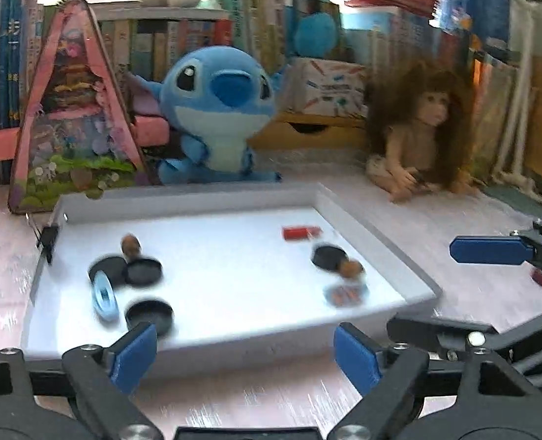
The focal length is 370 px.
When you look at this picture and think about how far things are from the camera, which would you say is nearer, the spot at [168, 278] or the spot at [190, 155]?
=> The spot at [168, 278]
For this image, determine the depth of the blue plush alien toy.
=> 0.427 m
Length of the straight line joining the spot at [38, 140] and the pink triangle-shaped toy box at [73, 121]?
=> 0.047 m
i need the depth for the spot at [72, 137]
=> 0.376 m
Can you measure the spot at [201, 207] to the brown-haired doll at [422, 132]?
=> 0.391 m
